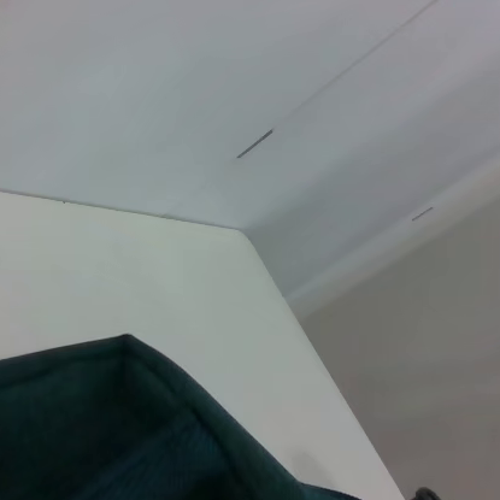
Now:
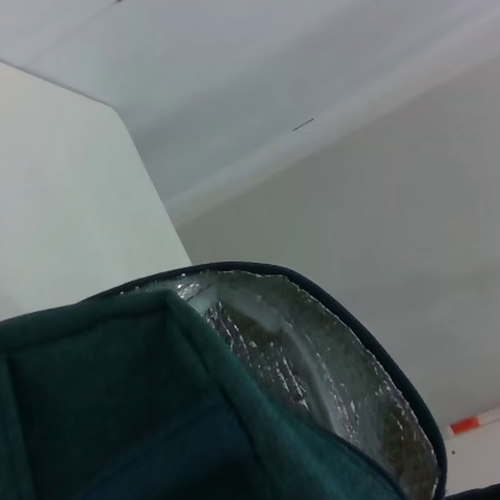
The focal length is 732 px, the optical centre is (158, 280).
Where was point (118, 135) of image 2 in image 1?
[246, 253]
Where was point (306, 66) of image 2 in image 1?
[413, 171]
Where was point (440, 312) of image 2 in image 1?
out of view
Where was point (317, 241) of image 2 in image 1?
[450, 321]
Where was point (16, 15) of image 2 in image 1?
[159, 182]
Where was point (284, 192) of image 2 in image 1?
[412, 276]
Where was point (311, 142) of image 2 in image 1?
[432, 229]
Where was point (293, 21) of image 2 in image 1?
[393, 141]
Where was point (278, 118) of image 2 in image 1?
[395, 214]
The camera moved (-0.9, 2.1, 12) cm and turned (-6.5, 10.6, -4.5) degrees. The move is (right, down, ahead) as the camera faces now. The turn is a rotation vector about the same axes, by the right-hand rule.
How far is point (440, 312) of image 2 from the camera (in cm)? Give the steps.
In image 1: out of view, so can't triangulate
Estimated depth ≈ 139.4 cm
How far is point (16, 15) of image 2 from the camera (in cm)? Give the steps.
In image 1: (159, 182)
Lens distortion: small
Corrected for the turn = (159, 182) rotated by (6.5, -10.6, 4.5) degrees = (32, 88)
Parallax in y = 88 - 15 = 73 px
Pixels from centre = 88 - 280 = -192 px
Depth = (focal length · move down - pixels from centre · move ahead) / parallax = (732 · 2.1 - (-192) · 12) / 73 = (1537.2 - (-2304)) / 73 = 3841.2 / 73 = 52.6 cm
